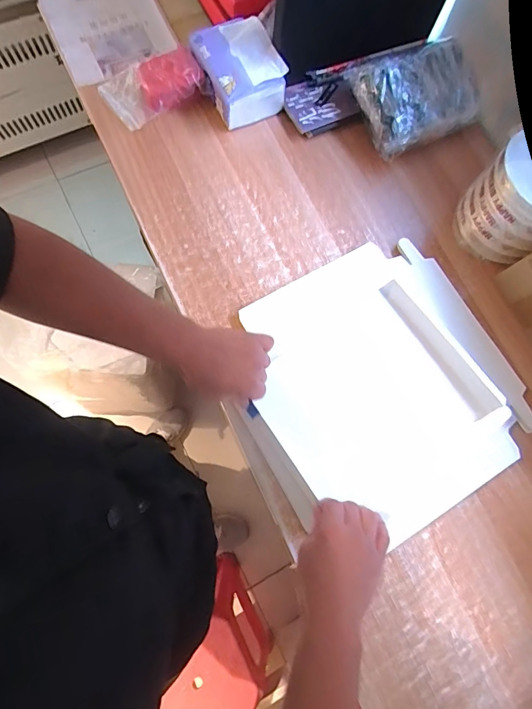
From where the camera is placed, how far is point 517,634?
457 mm

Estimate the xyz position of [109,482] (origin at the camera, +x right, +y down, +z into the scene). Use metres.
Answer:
(-0.135, 0.111, 0.327)

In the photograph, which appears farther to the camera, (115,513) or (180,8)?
(180,8)

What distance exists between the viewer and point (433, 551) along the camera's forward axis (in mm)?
473

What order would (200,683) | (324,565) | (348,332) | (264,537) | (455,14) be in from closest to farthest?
(324,565), (348,332), (455,14), (200,683), (264,537)

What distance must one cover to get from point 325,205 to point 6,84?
3.732 feet

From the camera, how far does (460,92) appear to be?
1.881ft

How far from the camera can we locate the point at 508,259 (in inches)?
21.88

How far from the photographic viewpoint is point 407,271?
21.63 inches

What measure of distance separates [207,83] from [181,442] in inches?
38.91

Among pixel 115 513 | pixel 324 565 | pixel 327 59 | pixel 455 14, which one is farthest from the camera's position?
pixel 455 14

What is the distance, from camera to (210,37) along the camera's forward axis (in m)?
0.560

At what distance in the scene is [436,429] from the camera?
0.501 metres

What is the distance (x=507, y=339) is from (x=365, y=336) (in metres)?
0.217

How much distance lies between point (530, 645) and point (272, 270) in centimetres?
57.3

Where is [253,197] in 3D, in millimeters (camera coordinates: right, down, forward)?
(-19, -237, 574)

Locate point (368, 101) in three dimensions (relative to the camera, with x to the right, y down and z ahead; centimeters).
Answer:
(15.4, -38.2, 57.1)

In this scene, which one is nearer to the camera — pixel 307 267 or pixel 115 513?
pixel 115 513

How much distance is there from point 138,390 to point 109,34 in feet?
2.298

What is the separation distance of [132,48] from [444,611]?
1020 mm

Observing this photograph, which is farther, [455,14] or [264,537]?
[264,537]

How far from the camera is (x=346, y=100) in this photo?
606mm

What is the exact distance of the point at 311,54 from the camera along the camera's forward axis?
0.579m
